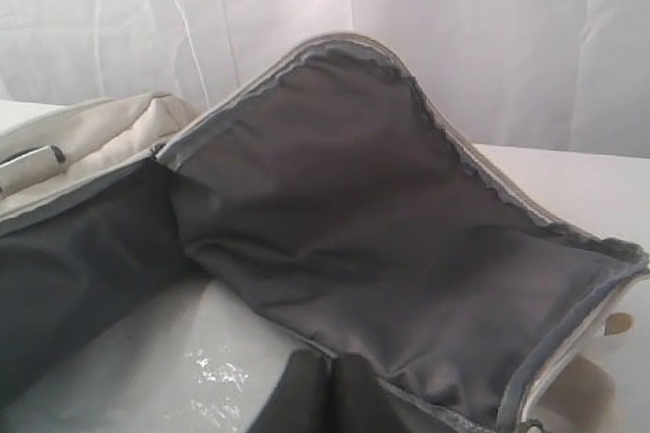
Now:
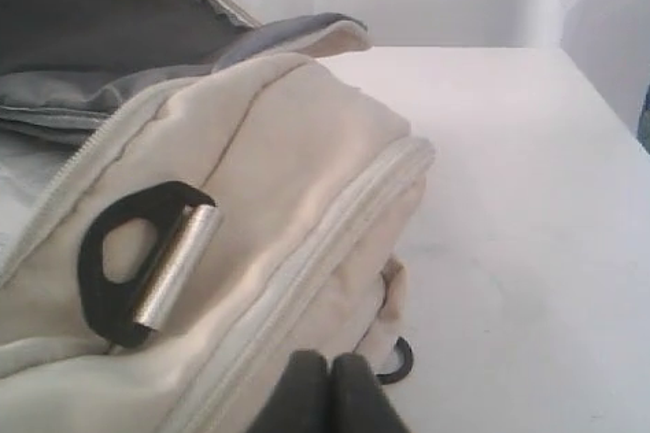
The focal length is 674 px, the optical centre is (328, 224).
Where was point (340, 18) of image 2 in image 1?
[626, 272]
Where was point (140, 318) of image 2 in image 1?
out of view
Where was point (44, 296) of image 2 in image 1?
out of view
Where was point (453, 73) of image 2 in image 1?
out of view
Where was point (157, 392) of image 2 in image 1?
out of view
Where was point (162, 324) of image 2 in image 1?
out of view
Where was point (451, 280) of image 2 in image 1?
out of view
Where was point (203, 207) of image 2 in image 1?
out of view
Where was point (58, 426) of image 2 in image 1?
out of view
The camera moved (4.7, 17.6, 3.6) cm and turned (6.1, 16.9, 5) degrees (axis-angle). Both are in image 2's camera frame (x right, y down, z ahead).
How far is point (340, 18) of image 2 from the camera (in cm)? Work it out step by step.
In image 1: (626, 272)
Lens distortion: small
Corrected for the turn = (626, 272) rotated by (-6.1, -16.9, -5) degrees = (418, 322)
Disparity in y = 322 - 18 = 304 px
Pixels from centre = 322 - 224 = 98 px
Depth = (focal length * move down - pixels from centre * move ahead) / disparity = (674 * 17.6 - 98 * 3.6) / 304 = (11862.4 - 352.8) / 304 = 11509.6 / 304 = 37.9 cm
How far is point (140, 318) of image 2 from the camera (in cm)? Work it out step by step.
In image 1: out of view, so can't triangulate
Depth by eye ≈ 17.9 cm
